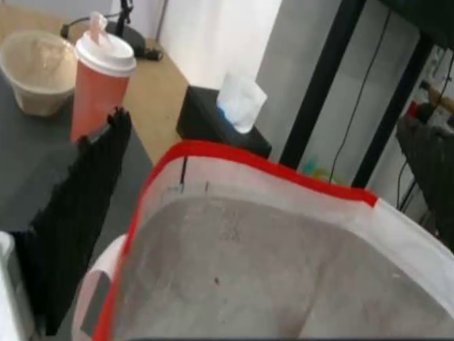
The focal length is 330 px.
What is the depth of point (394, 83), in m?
1.21
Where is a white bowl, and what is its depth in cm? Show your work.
Position in the image: (37, 62)
Endpoints: (37, 31), (37, 115)
Size in pixels = 115 - 31 = 84 px
Physical size ~ 17.3 cm
Distance = focal length * physical size / size in pixels = 330 * 17.3 / 84 = 68.0 cm
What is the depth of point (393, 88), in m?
1.23
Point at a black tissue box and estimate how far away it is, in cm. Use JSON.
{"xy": [202, 121], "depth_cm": 75.1}
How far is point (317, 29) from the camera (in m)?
0.89
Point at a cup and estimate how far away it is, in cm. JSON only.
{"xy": [105, 62], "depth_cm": 47.7}
